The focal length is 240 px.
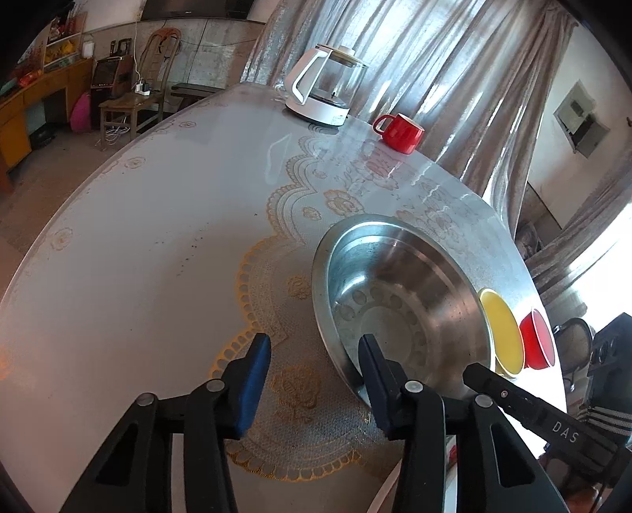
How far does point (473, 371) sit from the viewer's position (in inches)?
5.36

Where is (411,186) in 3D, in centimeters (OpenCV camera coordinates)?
(18.5, -17.0, 41.6)

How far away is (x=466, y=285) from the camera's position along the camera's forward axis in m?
0.20

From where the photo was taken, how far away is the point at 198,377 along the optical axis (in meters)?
0.12

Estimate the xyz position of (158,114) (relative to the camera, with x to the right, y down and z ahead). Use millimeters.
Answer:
(-1250, -1294, 1316)

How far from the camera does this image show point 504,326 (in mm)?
245

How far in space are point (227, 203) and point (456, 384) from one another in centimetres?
25.8

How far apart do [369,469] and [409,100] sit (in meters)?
1.85

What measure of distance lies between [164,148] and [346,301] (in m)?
0.27

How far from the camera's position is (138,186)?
0.18 meters

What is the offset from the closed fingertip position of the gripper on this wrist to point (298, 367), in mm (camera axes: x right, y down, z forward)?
(-11, 27, 23)

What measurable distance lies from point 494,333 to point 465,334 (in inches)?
5.06

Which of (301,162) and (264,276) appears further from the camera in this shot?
(301,162)

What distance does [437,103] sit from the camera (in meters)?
1.21

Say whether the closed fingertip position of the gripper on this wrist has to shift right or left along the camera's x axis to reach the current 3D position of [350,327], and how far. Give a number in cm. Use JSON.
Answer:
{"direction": "right", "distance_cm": 2.9}

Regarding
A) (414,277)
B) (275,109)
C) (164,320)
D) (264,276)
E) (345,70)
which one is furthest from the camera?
(345,70)

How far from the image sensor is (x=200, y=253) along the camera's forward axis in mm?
171

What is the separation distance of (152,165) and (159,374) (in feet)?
0.70

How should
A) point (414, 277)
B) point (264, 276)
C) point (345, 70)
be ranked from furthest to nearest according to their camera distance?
point (345, 70)
point (414, 277)
point (264, 276)

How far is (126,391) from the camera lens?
9.9 cm

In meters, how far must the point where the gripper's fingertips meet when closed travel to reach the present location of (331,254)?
0.05

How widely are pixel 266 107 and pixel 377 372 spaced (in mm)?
499

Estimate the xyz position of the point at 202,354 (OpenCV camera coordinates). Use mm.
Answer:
(-69, 49, 133)

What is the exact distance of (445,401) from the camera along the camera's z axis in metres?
0.07

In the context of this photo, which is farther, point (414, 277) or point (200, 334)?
point (414, 277)

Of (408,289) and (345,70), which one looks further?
(345,70)

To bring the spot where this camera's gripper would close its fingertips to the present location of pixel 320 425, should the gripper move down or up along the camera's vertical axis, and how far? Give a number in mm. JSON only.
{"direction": "down", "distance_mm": 62}
